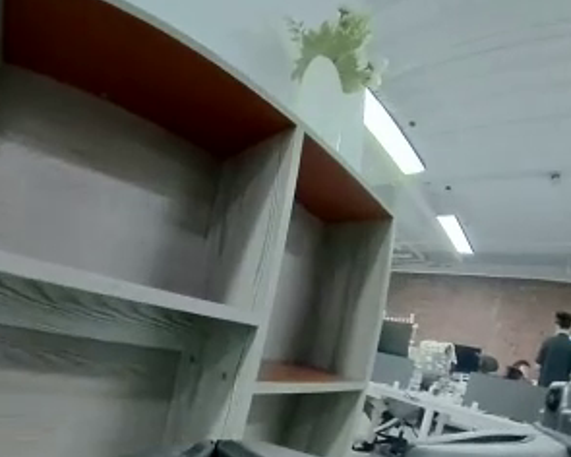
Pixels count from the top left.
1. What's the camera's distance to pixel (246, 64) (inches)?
It's about 18.3 inches away.
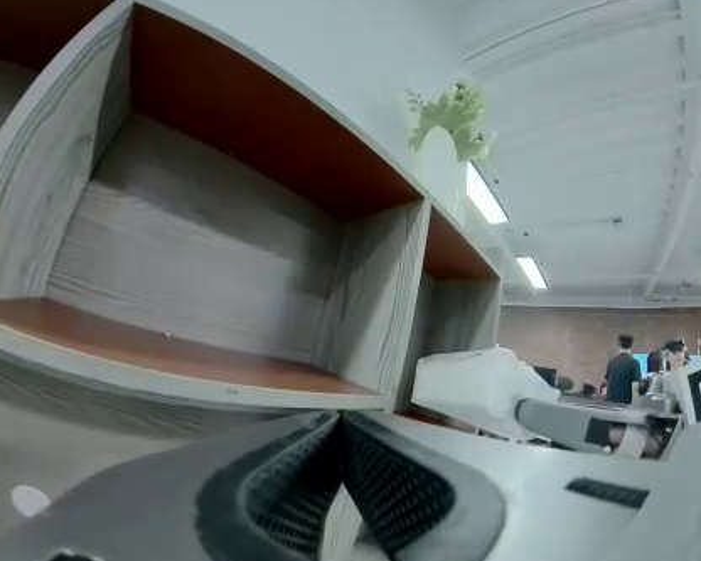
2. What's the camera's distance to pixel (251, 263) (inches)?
It's about 10.7 inches away.
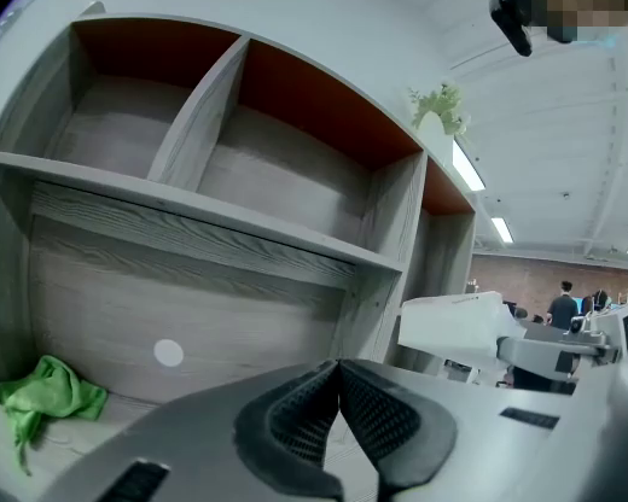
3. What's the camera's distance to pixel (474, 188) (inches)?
It's about 68.4 inches away.
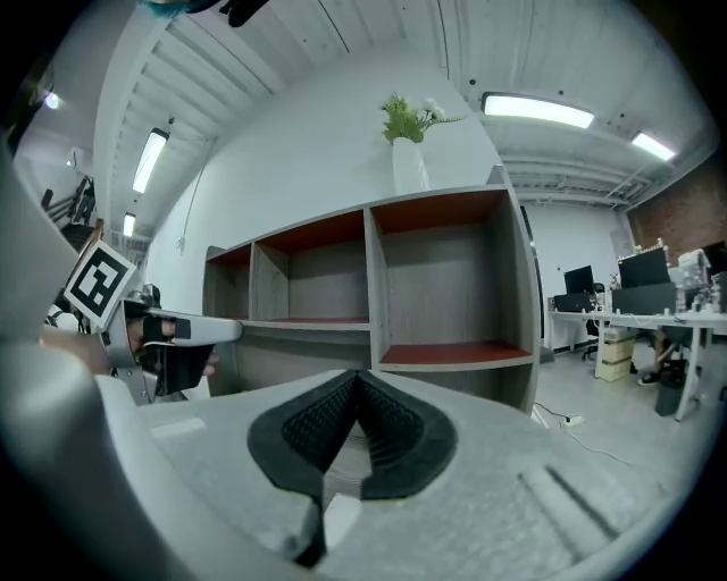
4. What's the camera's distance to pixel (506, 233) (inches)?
It's about 9.7 inches away.
